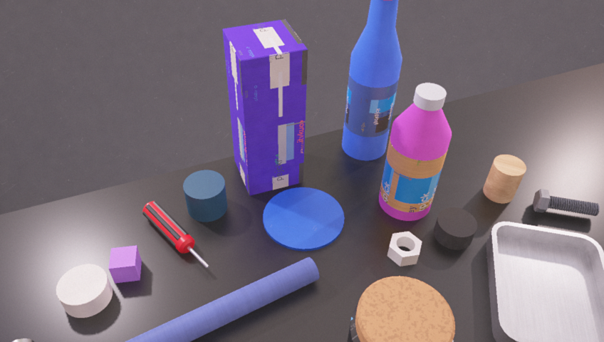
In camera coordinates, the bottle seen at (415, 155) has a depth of 52 cm.
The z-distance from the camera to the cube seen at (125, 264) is 50 cm.
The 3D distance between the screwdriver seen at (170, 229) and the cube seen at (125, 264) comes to 6 cm.
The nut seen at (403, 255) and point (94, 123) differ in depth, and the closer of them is the nut seen at (403, 255).
